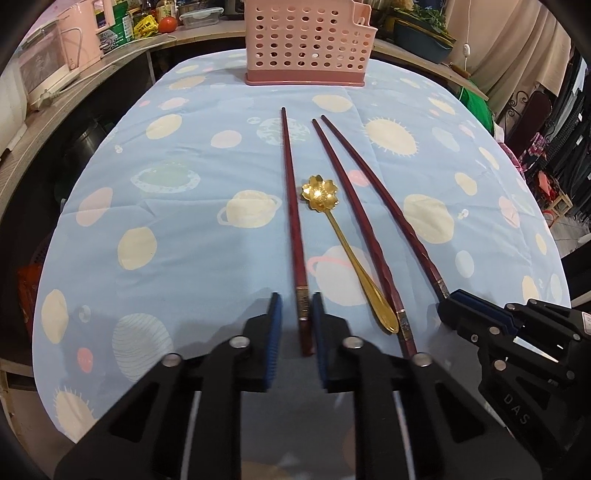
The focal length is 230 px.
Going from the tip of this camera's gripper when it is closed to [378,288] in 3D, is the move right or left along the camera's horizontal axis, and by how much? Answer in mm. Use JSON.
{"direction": "right", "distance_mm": 53}

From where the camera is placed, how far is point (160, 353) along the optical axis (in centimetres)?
10.5

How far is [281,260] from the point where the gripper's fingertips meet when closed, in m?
0.026

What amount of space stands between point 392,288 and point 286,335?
7.3cm

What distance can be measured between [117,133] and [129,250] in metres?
0.196

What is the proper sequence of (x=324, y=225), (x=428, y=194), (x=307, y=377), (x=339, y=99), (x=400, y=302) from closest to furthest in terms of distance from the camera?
(x=307, y=377) → (x=400, y=302) → (x=324, y=225) → (x=428, y=194) → (x=339, y=99)

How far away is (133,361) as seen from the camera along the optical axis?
98mm

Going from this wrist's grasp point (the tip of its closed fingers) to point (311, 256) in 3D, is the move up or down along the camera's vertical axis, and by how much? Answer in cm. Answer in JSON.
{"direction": "up", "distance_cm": 2.4}

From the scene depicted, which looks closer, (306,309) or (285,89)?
(306,309)

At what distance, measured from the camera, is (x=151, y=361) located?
3.98 inches

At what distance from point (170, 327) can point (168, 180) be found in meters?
0.120

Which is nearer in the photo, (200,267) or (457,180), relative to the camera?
(200,267)

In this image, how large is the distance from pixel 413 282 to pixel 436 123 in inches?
10.46

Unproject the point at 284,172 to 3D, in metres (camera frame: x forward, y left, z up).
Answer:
(0.178, 0.009, 0.055)

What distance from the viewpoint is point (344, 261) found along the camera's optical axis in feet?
0.477

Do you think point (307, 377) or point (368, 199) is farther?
point (368, 199)

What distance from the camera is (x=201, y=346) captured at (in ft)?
0.364

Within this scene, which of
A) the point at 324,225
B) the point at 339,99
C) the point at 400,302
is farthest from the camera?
the point at 339,99

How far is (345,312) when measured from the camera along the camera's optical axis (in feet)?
0.423

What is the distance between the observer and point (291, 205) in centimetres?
16.1

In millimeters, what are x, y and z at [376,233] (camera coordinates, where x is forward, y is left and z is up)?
(158, -58, 4)

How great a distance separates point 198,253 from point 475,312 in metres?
0.180

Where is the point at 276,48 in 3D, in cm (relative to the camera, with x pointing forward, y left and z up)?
(22.0, 2.6, 25.2)

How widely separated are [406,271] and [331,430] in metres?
0.115

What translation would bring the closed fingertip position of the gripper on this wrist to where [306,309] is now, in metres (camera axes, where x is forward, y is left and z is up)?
(-0.004, -0.006, -0.006)

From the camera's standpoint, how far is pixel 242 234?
0.486ft

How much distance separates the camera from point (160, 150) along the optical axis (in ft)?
0.606
